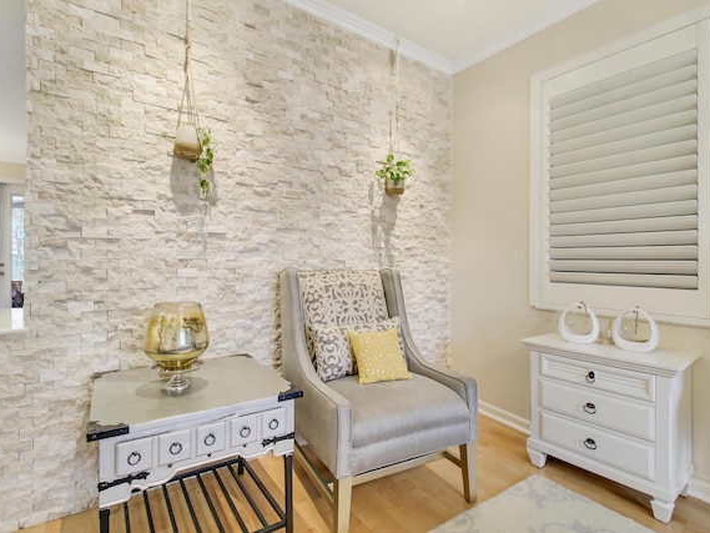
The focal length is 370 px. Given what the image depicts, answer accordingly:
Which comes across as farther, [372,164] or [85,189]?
[372,164]

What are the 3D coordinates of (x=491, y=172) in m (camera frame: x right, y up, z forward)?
(1.01, 0.70, 2.78)

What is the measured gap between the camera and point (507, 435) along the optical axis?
8.29 ft

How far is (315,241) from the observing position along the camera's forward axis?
7.66 ft

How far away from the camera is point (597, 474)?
2043mm

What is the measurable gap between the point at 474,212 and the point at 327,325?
5.00ft

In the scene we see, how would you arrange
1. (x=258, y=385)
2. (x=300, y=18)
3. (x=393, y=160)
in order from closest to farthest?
(x=258, y=385), (x=300, y=18), (x=393, y=160)

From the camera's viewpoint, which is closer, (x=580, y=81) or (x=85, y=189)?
(x=85, y=189)

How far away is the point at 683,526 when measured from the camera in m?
1.67

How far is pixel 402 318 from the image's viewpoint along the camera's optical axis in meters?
2.33

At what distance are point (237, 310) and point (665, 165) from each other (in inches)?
94.2

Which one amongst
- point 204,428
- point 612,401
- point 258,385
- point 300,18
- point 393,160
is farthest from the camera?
point 393,160

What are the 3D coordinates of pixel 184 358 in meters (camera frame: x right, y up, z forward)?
(-0.66, -0.36, 1.42)

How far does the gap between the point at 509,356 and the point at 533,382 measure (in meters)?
0.50

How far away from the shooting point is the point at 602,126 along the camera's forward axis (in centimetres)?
219

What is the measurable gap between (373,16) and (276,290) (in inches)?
74.5

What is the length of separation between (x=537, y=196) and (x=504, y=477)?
5.64ft

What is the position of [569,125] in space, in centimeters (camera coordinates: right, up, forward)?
(134, 88, 234)

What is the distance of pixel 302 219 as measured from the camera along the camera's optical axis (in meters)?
2.28

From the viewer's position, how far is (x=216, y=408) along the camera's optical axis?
1294mm

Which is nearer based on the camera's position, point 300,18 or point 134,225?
point 134,225

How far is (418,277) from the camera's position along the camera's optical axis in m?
2.87

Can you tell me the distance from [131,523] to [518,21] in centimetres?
357
